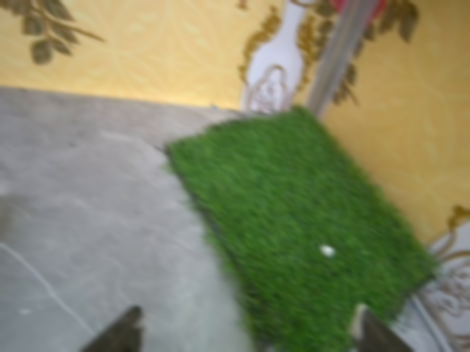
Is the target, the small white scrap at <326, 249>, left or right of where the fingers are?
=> right
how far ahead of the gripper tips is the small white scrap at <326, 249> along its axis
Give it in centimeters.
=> 13.3 cm
